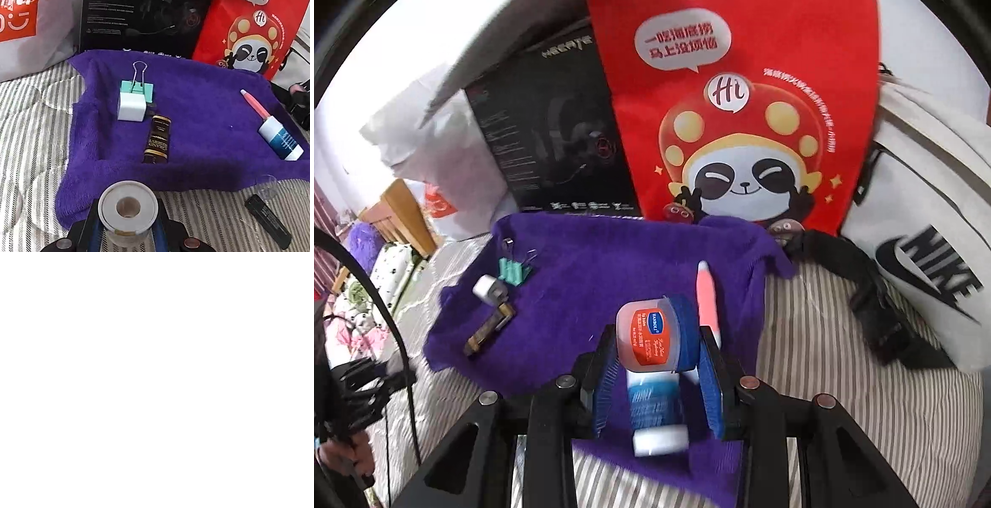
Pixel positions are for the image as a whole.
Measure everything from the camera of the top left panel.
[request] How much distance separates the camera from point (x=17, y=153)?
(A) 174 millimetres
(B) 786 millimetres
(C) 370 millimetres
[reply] (A)
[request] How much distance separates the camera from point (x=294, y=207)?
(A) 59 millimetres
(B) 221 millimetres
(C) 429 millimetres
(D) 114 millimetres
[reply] (B)
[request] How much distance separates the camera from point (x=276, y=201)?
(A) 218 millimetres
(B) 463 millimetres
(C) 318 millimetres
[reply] (A)
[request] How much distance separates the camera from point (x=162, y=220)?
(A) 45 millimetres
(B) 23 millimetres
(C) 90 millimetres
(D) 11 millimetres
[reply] (C)
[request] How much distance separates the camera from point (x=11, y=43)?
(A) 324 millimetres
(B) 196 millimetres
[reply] (B)
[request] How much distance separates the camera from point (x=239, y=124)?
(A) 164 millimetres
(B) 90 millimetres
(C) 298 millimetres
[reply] (C)
